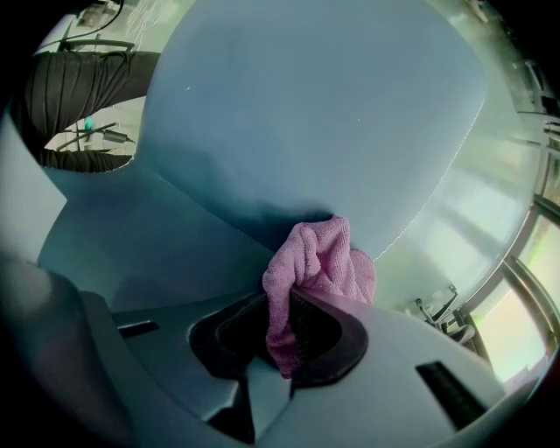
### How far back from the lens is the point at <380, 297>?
Measured from the camera, the point at <380, 297> is 747 millimeters away.

